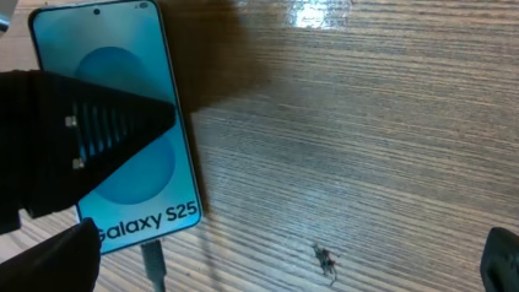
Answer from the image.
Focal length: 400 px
To center on the phone, the arm must translate left.
Along the gripper's pointing direction, the phone lies ahead of the fingertips by 13.9 centimetres.
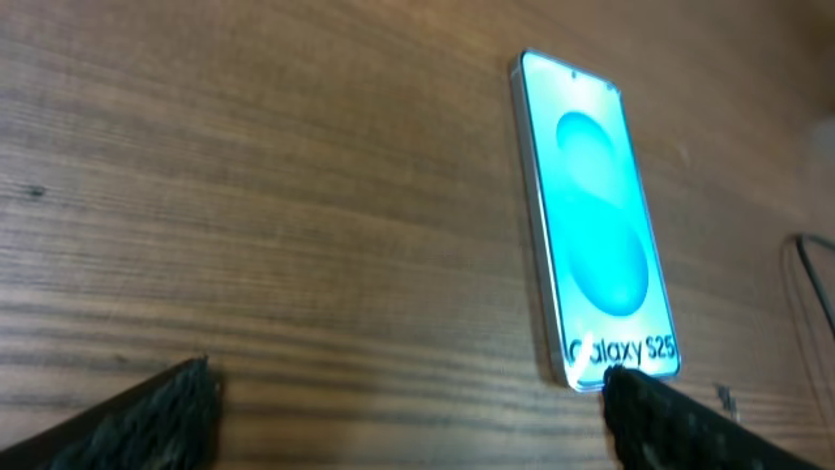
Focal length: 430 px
To center on the phone, the arm must translate right.
Along the gripper's pointing direction, the phone lies ahead of the fingertips by 8.0 centimetres.
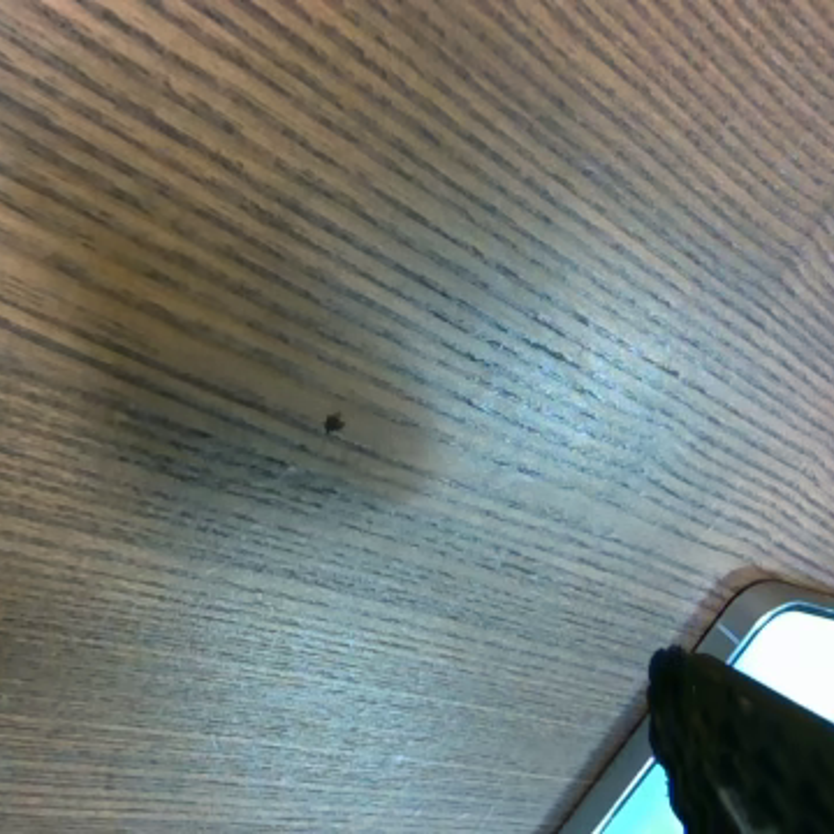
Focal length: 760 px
To center on the phone, the arm must translate right.
Along the gripper's pointing direction, the phone lies ahead of the fingertips by 5.3 centimetres.
